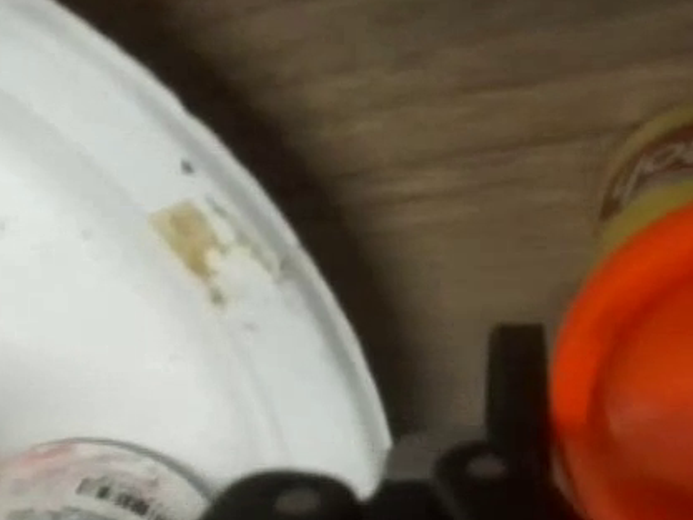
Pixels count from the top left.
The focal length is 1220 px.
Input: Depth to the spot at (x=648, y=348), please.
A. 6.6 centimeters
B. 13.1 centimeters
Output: B
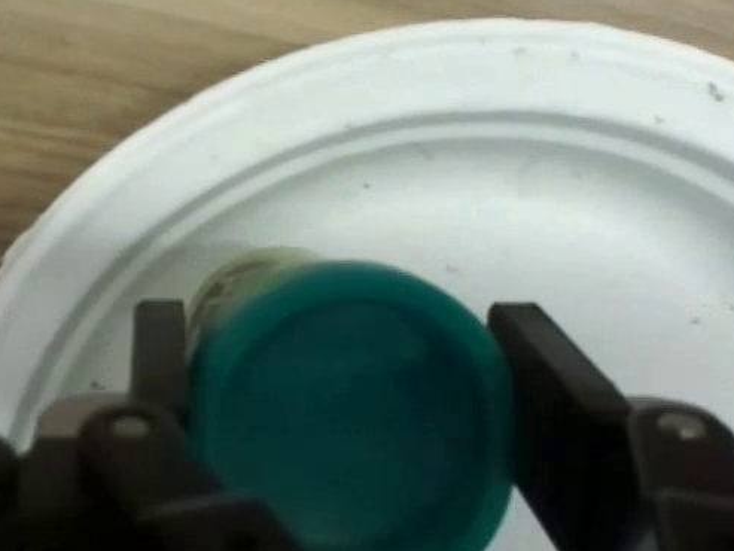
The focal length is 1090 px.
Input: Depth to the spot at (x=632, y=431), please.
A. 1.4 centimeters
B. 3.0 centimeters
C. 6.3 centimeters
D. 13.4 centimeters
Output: D
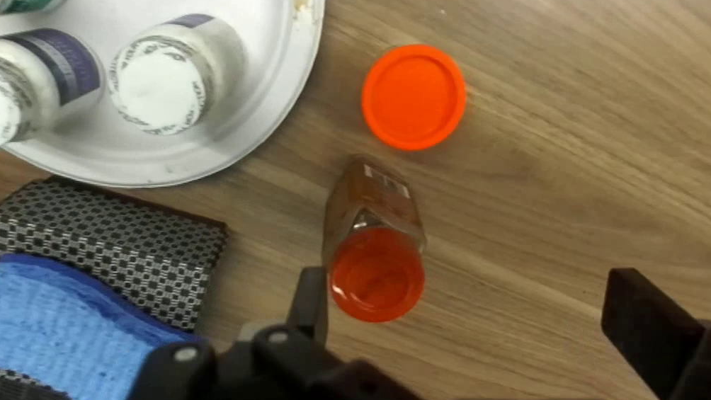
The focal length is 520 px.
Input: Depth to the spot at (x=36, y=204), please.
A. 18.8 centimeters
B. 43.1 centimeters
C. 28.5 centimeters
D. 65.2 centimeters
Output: C
